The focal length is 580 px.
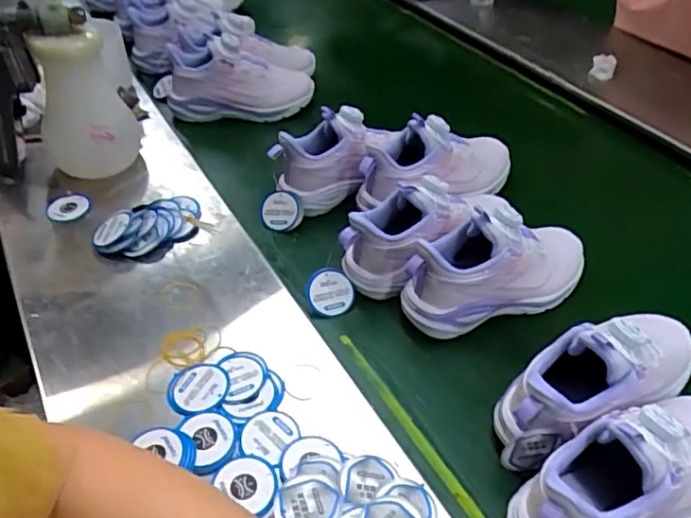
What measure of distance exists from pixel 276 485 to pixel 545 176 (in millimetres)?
856

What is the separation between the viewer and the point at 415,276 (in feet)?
1.760

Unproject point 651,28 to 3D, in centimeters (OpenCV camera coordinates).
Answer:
(46.6, -35.1, 88.8)

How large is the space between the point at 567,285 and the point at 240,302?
0.329m

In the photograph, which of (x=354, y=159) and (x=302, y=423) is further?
(x=354, y=159)

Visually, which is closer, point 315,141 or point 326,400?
point 326,400

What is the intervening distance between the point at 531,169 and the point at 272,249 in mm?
670

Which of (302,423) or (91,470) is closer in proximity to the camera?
(91,470)

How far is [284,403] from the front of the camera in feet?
1.589

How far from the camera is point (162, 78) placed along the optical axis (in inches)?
32.91

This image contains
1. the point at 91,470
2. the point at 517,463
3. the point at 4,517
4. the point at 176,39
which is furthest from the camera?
the point at 176,39

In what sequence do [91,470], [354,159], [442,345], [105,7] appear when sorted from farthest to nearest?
[105,7] → [354,159] → [442,345] → [91,470]

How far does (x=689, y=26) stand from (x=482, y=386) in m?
0.670

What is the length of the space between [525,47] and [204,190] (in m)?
0.639

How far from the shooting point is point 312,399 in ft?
1.612

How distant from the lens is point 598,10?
3.370 ft

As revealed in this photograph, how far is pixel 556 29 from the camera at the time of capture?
39.96 inches

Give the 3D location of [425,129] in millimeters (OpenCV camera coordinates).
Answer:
(86, -138, 625)

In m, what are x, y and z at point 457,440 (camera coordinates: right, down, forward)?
(0.096, 0.157, 0.502)

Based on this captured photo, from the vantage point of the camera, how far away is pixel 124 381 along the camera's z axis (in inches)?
21.02

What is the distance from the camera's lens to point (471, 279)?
0.536m

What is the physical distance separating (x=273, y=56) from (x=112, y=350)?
44.1 cm

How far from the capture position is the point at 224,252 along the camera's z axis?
0.611 meters
